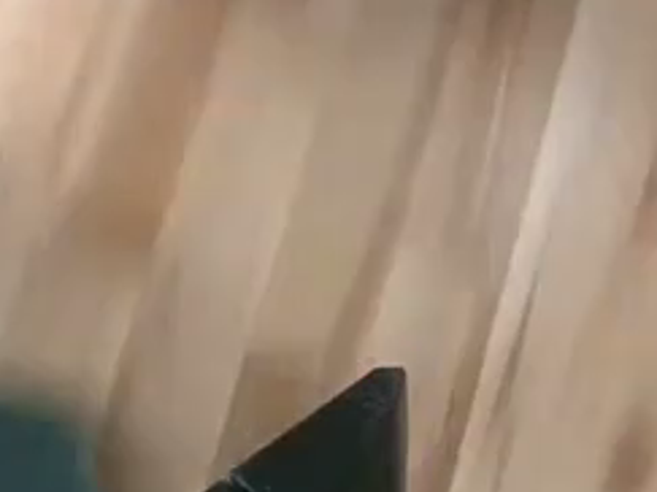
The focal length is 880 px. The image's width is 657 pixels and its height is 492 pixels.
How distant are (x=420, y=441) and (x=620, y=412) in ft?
0.27

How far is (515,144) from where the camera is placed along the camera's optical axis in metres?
0.36

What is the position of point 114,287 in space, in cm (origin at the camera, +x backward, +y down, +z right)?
(-36.6, 1.7, -8.2)

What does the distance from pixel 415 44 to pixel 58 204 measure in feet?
0.52

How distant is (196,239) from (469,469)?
0.466ft

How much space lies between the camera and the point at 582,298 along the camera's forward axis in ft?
1.13

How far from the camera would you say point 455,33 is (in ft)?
1.22

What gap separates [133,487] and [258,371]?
63mm

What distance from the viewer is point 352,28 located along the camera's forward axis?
0.38 m

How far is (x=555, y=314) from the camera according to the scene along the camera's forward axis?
0.34 m

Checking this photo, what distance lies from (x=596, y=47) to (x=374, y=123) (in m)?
0.10

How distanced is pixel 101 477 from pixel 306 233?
12.1cm

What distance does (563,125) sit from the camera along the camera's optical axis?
359 mm

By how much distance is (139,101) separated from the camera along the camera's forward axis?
14.92 inches

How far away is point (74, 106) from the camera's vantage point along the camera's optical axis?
38.1cm

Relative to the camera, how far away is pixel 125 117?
1.241 ft

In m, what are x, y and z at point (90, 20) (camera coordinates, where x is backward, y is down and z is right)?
(-0.388, -0.093, -0.096)

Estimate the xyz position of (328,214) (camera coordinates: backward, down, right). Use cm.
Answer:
(-36.2, -1.2, 0.1)
